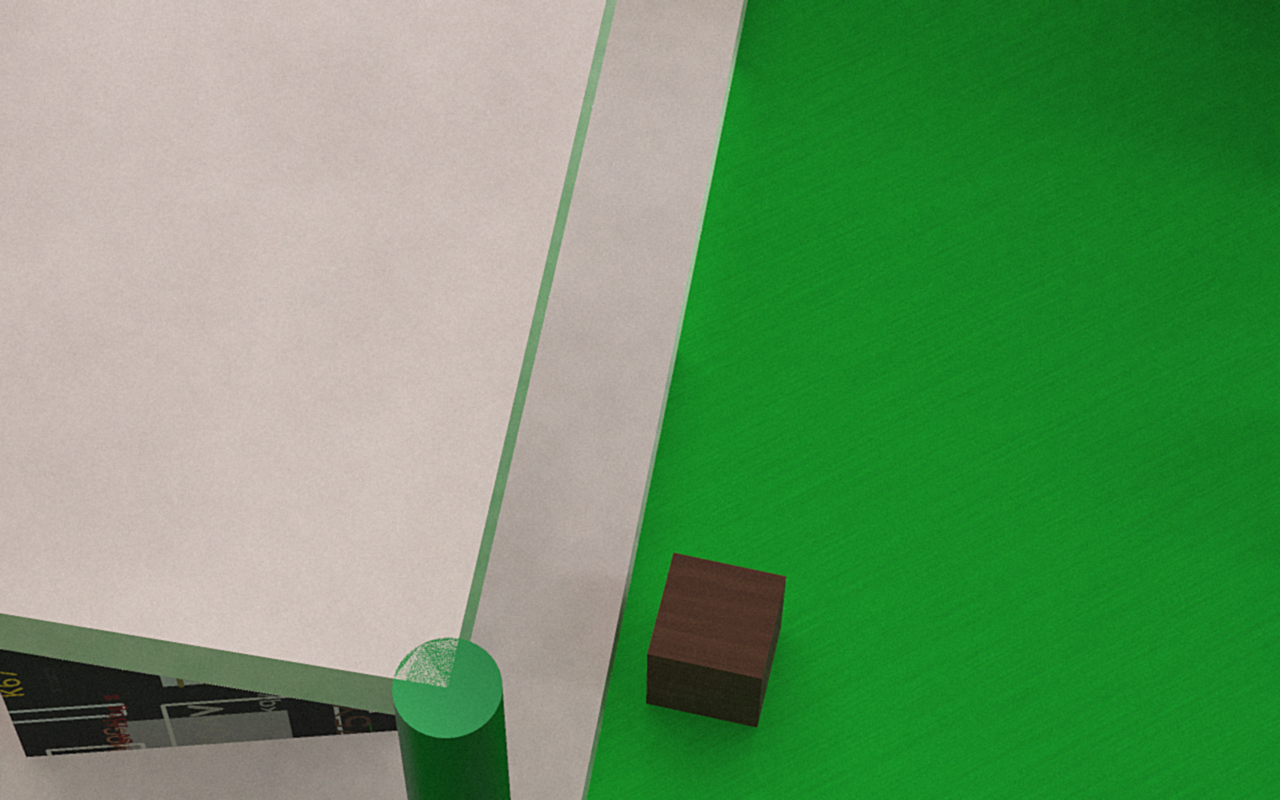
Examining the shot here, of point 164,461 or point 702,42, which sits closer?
point 164,461

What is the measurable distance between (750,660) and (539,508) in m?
0.07

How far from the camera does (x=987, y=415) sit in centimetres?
80.0

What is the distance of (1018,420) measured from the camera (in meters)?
0.80

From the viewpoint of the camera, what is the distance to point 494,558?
76.3 cm

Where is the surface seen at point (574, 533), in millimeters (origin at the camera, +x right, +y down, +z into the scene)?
(-16, 33, 767)

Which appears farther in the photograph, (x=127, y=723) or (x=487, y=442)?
(x=127, y=723)

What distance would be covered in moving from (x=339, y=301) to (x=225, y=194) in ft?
0.09

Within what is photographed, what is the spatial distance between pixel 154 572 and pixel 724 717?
1.001ft

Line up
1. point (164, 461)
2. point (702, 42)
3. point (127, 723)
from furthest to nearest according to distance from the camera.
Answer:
point (702, 42), point (127, 723), point (164, 461)

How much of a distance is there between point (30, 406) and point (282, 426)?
0.04 m

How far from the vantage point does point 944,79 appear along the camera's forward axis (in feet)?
2.80

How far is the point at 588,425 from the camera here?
2.568 ft

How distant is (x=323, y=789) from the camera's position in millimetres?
732

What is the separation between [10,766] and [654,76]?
0.25 meters

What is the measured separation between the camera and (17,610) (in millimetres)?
465

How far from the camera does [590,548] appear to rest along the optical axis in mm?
765

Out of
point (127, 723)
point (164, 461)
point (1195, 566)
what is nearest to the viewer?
point (164, 461)

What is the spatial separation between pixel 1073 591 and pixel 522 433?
0.14 meters

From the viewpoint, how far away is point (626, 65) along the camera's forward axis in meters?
0.84

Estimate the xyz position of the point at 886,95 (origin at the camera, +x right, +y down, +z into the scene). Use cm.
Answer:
(6.8, -8.4, 85.2)

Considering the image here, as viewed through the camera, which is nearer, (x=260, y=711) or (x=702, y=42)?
(x=260, y=711)

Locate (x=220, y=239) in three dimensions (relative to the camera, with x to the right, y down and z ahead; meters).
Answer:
(-0.068, -0.026, 0.499)
